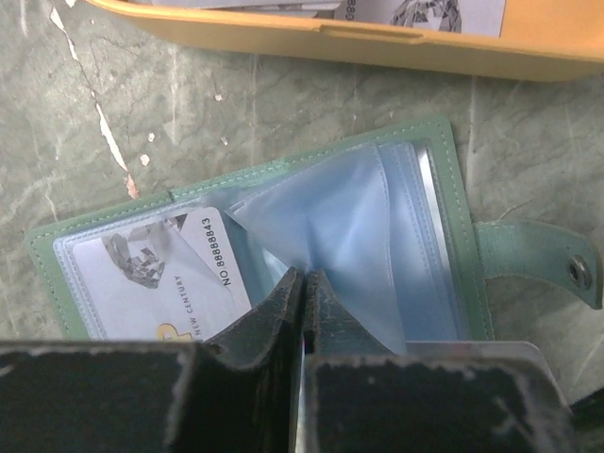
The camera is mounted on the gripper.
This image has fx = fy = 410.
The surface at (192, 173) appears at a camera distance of 0.15 m.
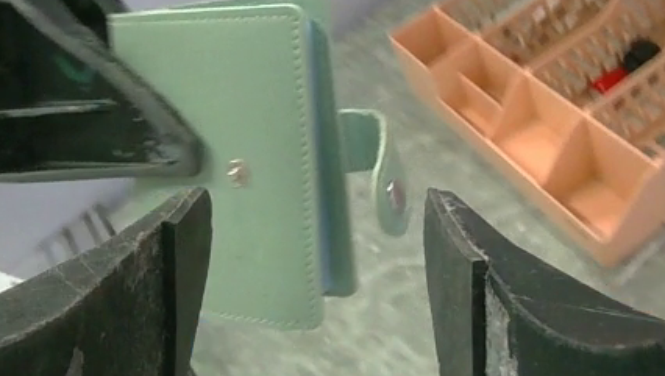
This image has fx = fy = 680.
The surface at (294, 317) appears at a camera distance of 0.22 m.
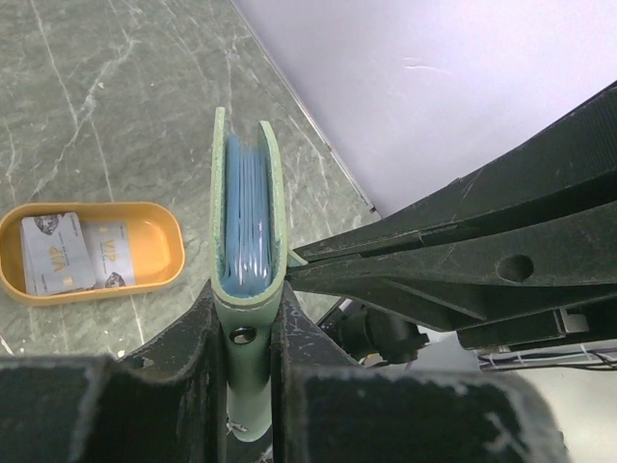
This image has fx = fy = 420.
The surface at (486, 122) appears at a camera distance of 0.68 m.
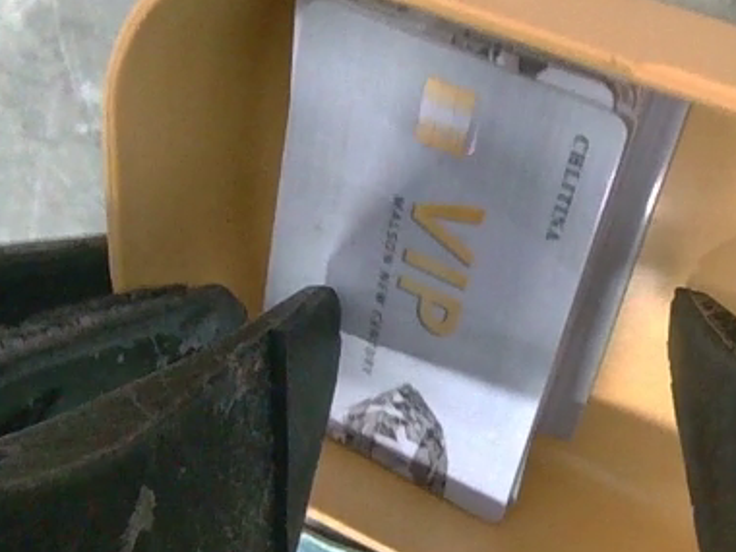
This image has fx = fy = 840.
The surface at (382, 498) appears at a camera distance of 0.16 m.
